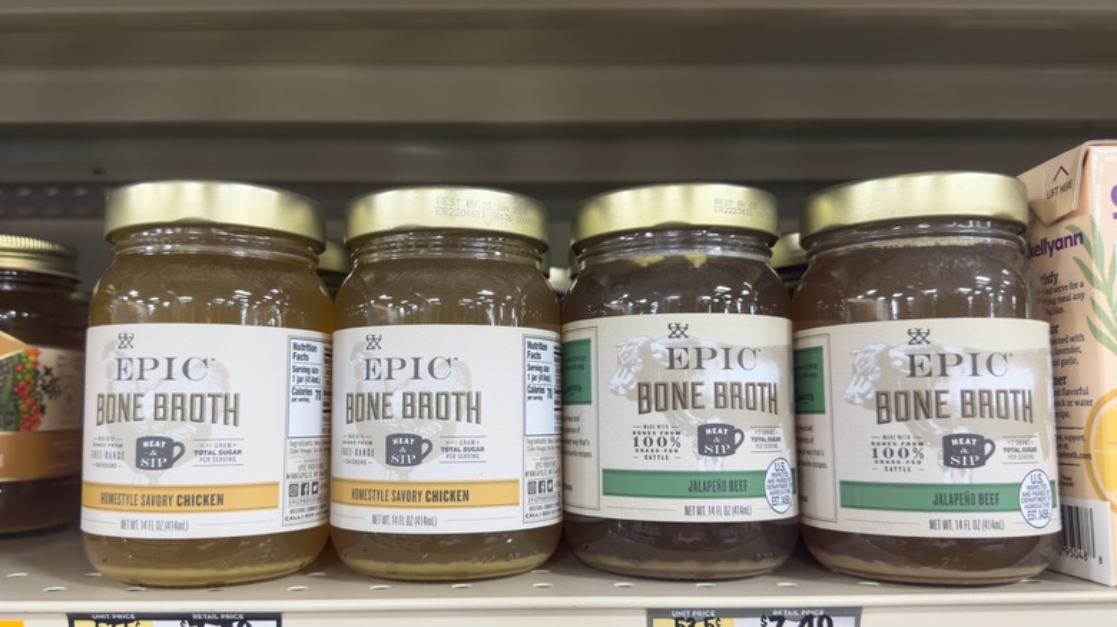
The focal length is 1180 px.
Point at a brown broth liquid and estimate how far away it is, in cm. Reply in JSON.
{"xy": [912, 299], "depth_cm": 37.4}
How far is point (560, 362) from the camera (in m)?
0.407
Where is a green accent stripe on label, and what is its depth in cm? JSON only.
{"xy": [931, 496], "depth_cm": 36.4}
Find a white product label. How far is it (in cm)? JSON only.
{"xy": [927, 427], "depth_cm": 36.8}
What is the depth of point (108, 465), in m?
0.372
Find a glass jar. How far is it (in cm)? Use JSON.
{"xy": [924, 384], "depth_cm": 36.9}
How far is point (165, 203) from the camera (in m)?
0.380
